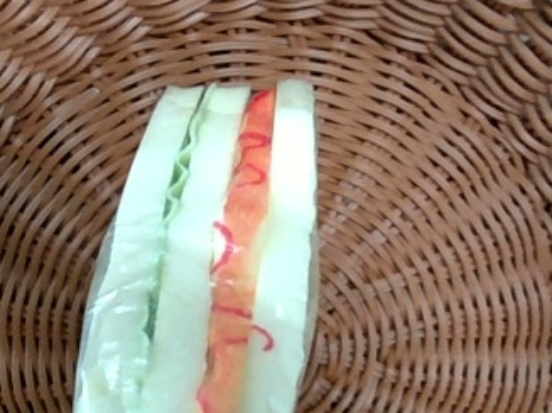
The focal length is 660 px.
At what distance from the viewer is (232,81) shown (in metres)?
0.22

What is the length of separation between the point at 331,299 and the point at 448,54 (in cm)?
9.0

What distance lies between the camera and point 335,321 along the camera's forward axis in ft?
0.75

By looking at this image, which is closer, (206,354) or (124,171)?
(206,354)

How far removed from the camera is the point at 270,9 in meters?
0.21

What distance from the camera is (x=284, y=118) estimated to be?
7.11 inches

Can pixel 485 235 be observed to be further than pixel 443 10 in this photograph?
Yes

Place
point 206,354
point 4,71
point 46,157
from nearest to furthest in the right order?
point 206,354 → point 4,71 → point 46,157

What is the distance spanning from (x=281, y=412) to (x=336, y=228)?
0.319 feet

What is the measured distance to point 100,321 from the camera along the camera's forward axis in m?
0.14

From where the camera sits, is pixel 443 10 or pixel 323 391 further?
pixel 323 391

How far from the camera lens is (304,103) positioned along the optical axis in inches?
7.37

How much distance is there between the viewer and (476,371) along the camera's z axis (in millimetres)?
233

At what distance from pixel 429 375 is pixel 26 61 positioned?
0.17m

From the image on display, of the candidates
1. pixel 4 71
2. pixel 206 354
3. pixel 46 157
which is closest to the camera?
pixel 206 354

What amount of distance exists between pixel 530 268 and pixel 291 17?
119mm

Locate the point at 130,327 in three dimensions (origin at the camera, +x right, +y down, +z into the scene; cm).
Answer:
(-3.2, 2.7, 14.1)

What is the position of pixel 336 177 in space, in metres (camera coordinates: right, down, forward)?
(0.020, -0.009, 0.224)

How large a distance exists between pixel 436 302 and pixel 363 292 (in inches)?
1.02

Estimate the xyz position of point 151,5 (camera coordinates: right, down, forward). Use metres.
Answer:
(-0.038, -0.061, 0.202)

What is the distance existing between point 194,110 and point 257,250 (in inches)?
1.95

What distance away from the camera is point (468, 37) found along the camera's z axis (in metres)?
0.21

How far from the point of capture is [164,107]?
0.606ft
